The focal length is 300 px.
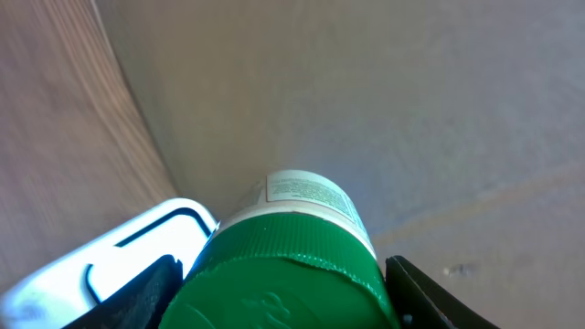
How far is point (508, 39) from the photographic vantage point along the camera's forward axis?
0.532ft

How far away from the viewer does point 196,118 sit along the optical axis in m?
0.318

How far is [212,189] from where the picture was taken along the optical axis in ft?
1.052

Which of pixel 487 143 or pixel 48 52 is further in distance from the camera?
pixel 48 52

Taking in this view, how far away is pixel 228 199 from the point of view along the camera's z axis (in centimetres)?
30.7

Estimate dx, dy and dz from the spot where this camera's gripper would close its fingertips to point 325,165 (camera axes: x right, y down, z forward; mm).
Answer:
(29, -33, 144)

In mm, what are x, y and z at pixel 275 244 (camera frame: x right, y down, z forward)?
(-4, 20, 73)

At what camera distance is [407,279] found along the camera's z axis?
3.01 inches

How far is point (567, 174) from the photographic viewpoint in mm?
157

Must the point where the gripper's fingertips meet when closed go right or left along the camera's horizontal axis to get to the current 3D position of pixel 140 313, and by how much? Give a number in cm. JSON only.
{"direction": "left", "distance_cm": 3.4}

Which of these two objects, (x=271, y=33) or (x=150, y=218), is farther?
(x=271, y=33)

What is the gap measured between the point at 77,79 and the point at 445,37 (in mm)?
341

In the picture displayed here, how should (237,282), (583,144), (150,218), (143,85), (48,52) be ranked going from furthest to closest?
(143,85), (48,52), (150,218), (583,144), (237,282)

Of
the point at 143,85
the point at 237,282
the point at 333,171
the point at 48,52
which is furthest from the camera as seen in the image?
the point at 143,85

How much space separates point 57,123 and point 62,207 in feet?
0.274

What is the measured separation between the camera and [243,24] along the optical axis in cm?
26.5

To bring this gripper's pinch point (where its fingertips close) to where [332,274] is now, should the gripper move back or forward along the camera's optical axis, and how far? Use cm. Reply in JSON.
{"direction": "back", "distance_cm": 2.6}

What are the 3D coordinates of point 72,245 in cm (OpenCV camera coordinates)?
(-17.4, 6.6, 23.6)

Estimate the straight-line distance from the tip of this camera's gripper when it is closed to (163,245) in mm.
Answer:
145

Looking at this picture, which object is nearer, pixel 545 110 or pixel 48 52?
pixel 545 110

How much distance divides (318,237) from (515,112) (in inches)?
6.13

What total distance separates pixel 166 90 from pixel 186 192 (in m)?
0.119

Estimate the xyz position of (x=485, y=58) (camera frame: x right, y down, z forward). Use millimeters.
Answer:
(113, -60, 169)

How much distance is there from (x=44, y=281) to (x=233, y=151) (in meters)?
0.171

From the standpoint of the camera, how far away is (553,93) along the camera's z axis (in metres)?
0.156

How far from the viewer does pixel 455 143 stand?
0.605 feet

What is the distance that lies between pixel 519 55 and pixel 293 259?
0.175m
